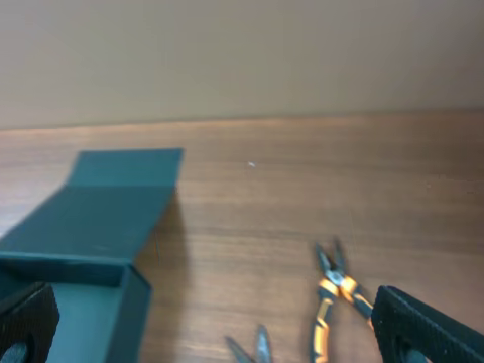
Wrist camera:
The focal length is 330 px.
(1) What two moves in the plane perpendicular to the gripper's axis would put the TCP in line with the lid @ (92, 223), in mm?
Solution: The sideways and vertical offset from the gripper's axis to the lid @ (92, 223) is 169 mm to the left and 165 mm down.
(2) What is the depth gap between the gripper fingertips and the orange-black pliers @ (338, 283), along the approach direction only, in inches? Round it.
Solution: Around 9 in forward.
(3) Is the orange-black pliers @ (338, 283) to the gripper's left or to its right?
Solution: Confirmed: right.
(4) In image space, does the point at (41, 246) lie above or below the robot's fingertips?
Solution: The point at (41, 246) appears above the robot's fingertips in the picture.
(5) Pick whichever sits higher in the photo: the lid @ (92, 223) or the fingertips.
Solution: The lid @ (92, 223) is higher in the photo.
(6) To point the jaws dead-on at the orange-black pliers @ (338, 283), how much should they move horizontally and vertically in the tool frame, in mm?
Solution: Move 141 mm to the right and 195 mm down.
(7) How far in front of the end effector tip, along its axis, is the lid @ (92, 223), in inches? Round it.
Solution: 12 in or so.
